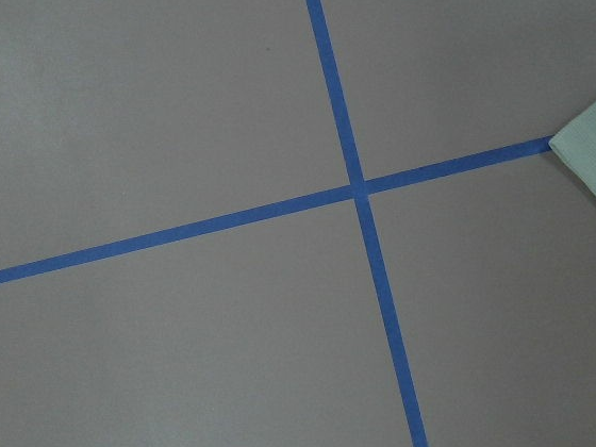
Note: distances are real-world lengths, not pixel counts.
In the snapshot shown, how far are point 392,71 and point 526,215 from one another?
13.4 centimetres

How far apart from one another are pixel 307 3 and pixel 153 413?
320 millimetres

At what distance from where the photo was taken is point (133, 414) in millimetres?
371

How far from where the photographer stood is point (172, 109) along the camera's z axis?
360 millimetres

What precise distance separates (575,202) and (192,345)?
285 millimetres

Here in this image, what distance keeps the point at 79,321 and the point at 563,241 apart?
13.86 inches

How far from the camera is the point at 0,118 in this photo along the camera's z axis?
0.373 metres

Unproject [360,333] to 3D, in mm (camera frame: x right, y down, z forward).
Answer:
(44, 78, 353)

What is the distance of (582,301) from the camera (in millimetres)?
337

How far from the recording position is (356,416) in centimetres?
35.5

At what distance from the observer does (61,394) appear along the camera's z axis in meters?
0.376

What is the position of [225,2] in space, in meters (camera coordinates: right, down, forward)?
(-0.053, -0.159, 0.355)

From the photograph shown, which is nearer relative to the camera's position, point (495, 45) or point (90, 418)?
point (495, 45)

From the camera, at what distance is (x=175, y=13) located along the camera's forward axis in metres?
0.359

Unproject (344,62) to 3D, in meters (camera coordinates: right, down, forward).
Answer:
(0.032, -0.113, 0.348)

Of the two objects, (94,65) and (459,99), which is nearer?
(459,99)

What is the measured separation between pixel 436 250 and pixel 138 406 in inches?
9.75

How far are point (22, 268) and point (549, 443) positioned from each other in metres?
0.402

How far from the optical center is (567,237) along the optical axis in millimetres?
337

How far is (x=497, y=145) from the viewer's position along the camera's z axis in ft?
1.115

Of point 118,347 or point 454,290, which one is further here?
point 118,347
